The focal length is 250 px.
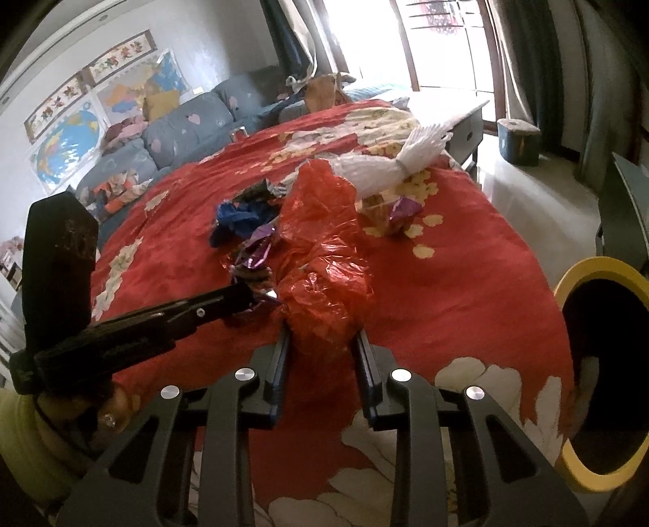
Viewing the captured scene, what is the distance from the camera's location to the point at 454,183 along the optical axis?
21.7 cm

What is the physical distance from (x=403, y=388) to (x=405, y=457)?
0.026 metres

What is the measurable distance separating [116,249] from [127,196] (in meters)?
1.463

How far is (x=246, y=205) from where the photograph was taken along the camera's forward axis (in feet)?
0.850

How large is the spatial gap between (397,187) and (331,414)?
0.213 meters

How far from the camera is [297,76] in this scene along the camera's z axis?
6.543ft

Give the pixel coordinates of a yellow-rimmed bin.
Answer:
(568, 283)

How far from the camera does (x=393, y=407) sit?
0.217ft

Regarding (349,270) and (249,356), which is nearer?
(349,270)

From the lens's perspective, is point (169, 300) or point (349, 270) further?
point (169, 300)

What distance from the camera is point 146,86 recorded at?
1.639 meters

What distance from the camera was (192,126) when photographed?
1995mm

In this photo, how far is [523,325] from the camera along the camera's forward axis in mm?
107

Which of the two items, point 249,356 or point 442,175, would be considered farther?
point 442,175

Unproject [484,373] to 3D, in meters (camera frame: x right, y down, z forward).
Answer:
(0.082, 0.055, 0.099)

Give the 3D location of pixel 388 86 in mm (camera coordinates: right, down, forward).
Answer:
(521, -1413, 1537)

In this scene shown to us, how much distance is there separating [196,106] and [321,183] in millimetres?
2796

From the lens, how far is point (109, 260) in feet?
1.385
